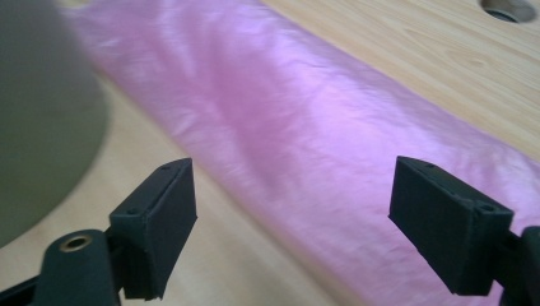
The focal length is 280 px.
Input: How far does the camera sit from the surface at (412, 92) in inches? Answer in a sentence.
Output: The estimated depth of the surface at (412, 92) from the camera is 7.7 in.
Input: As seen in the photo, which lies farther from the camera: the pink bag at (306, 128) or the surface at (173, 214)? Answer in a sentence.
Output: Comparing the surface at (173, 214) and the pink bag at (306, 128), the more distant object is the pink bag at (306, 128).
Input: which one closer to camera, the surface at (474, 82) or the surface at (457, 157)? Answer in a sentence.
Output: Weighing the surface at (474, 82) against the surface at (457, 157) for camera distance, the nearer is the surface at (457, 157).
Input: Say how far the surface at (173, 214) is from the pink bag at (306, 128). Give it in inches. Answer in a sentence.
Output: From the surface at (173, 214) to the pink bag at (306, 128) it is 4.6 in.
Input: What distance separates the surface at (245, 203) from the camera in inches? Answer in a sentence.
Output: The z-distance from the camera to the surface at (245, 203) is 6.0 in.
